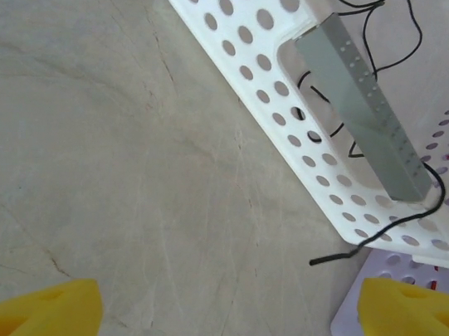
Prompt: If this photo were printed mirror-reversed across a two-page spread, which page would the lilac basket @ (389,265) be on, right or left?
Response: left

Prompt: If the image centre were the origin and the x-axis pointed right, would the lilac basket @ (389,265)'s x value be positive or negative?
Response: positive

